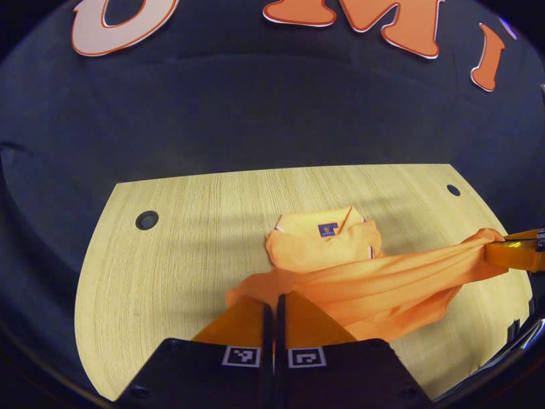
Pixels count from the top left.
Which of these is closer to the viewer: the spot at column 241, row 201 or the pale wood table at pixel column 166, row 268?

pale wood table at pixel column 166, row 268

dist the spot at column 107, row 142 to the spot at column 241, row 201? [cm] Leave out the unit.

34.7

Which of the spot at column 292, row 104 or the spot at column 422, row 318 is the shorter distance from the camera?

spot at column 422, row 318

